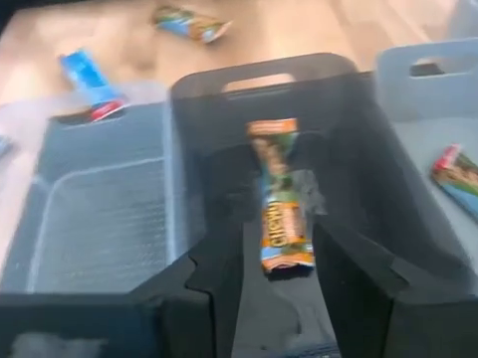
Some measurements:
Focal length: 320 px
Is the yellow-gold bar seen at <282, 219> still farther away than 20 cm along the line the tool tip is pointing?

nope

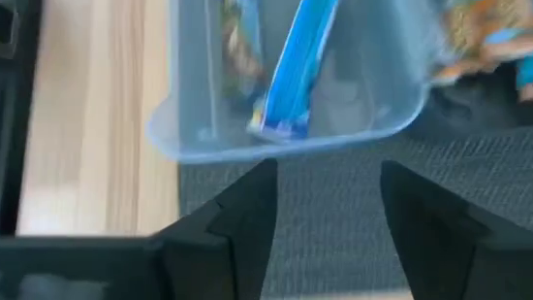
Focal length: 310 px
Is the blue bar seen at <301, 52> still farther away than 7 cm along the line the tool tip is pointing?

yep

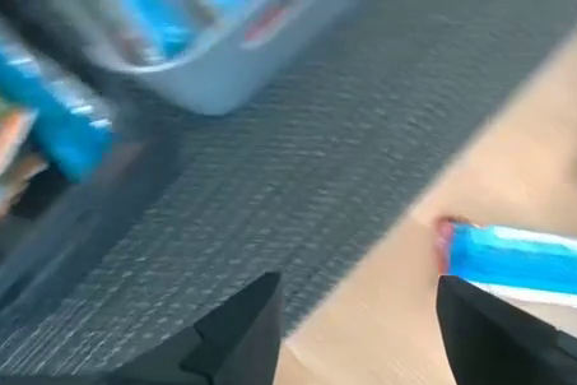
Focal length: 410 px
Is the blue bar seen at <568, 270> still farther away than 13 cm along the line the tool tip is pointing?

nope

